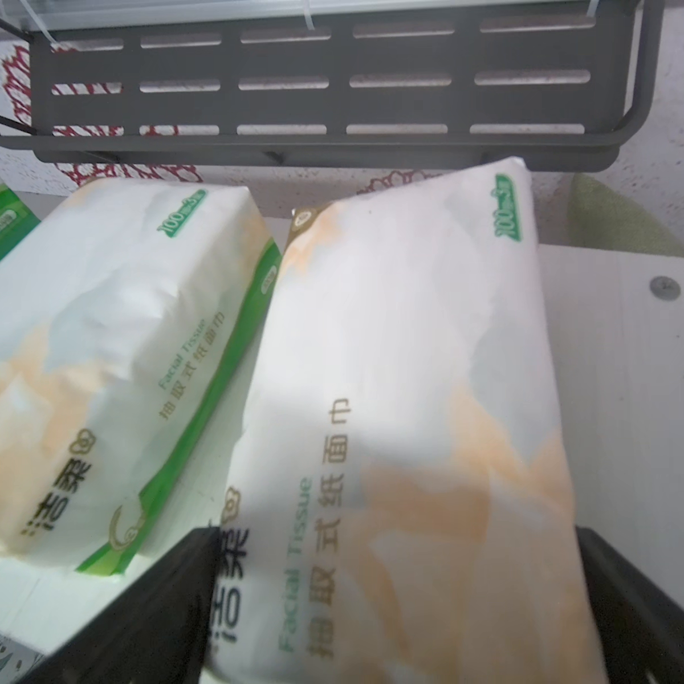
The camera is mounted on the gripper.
- Does the grey wall rack at pixel 450,86 lie closer than 560 millimeters to the tips of the claw? Yes or no?
- Yes
- Does the green tag at pixel 173,224 lie closer than 90 millimeters to the tips of the claw? Yes or no?
- No
- Does the white pack at pixel 25,431 lie closer than 60 millimeters to the tips of the claw? Yes or no?
- No
